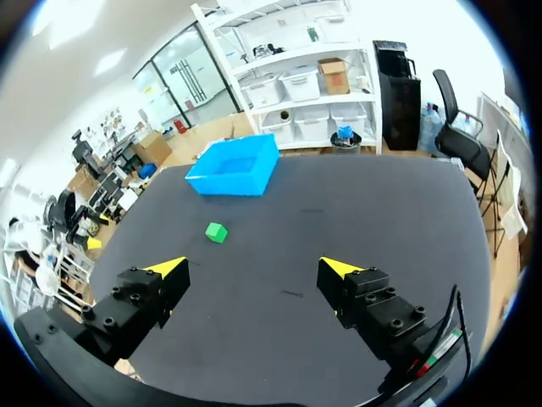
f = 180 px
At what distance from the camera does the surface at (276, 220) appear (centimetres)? Around 35.6 centimetres.
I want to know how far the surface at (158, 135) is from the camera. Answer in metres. About 3.017 metres.
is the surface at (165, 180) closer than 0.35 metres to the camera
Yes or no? no
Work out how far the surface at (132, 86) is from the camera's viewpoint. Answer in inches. Its depth is about 126.5 inches.
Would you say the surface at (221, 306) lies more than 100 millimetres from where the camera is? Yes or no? yes
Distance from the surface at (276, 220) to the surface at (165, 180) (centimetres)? Best guess: 57.3 centimetres.
